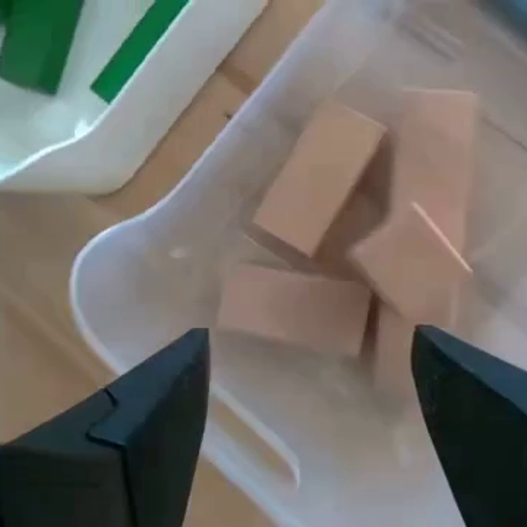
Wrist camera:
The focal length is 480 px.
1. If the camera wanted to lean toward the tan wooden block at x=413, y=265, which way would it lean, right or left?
right
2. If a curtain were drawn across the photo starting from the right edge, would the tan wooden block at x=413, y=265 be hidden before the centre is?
yes
